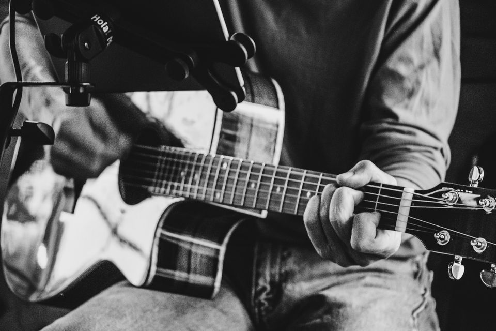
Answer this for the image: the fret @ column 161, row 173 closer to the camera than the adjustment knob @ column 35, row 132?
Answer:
nope
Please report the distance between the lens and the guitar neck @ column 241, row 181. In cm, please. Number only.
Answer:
79.6
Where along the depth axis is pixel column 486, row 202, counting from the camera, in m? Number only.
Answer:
0.622
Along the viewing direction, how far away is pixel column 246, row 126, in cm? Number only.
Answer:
85.4
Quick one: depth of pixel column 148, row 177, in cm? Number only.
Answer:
86.3
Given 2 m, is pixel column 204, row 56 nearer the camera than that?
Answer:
yep
